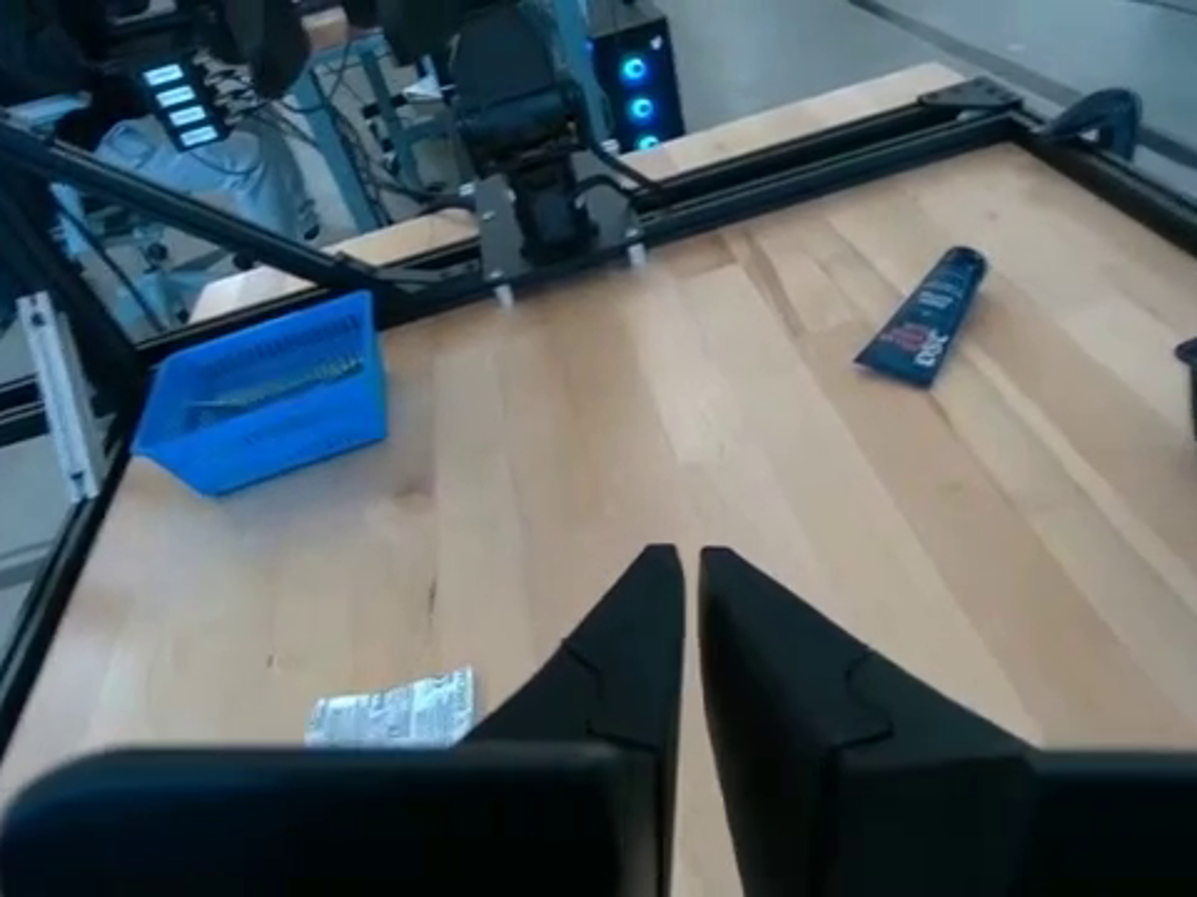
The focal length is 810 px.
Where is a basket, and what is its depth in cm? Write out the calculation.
Pixel: (228, 439)
Edge pixels: (136, 445), (381, 360)
Span in pixels = √((381 − 136)² + (445 − 360)²) = 259 px
Real span ≈ 15.8 cm
Distance = focal length × real span ÷ span in pixels = 810 × 15.8 ÷ 259 = 49.4 cm
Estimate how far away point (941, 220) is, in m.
0.576
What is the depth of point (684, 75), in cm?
339.8
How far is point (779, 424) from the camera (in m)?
0.460
